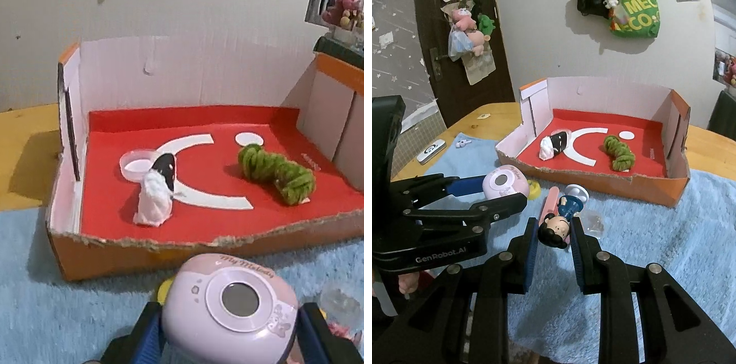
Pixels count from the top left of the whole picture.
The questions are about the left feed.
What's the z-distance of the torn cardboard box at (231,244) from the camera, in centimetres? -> Approximately 16.7 cm.
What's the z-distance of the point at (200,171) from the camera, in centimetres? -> Approximately 29.4 cm.
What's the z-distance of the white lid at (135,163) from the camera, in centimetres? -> Approximately 29.6 cm.
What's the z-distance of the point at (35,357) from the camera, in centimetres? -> Approximately 14.4 cm.
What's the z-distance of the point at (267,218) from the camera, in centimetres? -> Approximately 23.7 cm.
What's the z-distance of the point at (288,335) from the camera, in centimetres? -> Approximately 9.5 cm.
